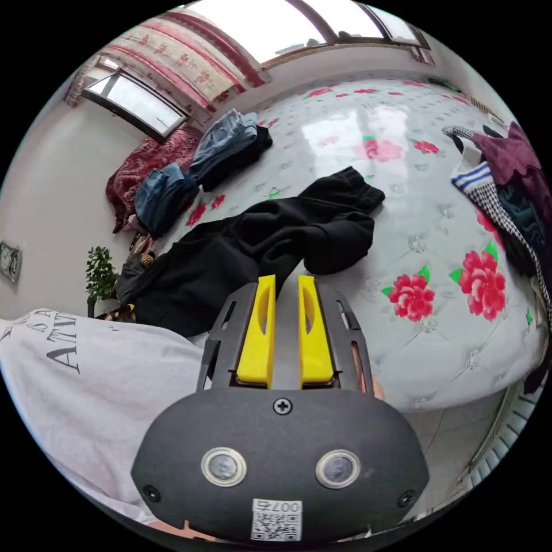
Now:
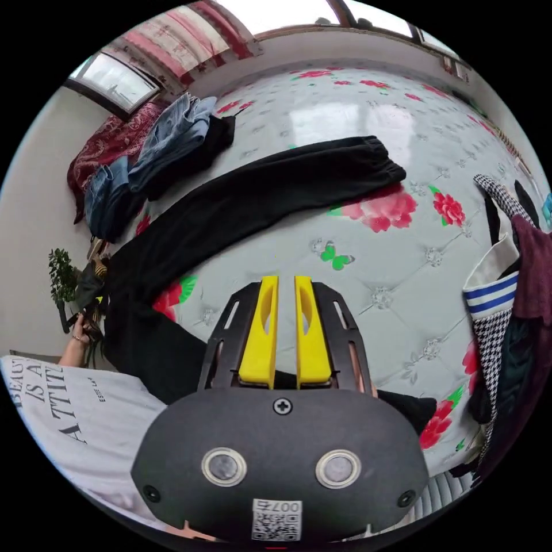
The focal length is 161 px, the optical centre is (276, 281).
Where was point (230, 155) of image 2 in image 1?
[272, 152]
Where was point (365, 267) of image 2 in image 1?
[382, 178]
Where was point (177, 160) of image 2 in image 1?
[233, 155]
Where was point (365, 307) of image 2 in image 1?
[390, 195]
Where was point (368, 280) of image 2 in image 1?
[386, 183]
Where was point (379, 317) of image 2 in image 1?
[401, 198]
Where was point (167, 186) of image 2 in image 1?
[221, 178]
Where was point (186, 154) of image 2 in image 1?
[241, 150]
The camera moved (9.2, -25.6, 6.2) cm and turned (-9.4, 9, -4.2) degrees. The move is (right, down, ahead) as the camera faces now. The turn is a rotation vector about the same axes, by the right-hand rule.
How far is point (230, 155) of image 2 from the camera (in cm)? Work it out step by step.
In image 1: (272, 152)
Lens distortion: too large to triangulate
Depth ~ 39.3 cm
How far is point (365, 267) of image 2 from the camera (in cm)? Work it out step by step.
In image 1: (382, 178)
Lens distortion: too large to triangulate
Depth ~ 22.5 cm
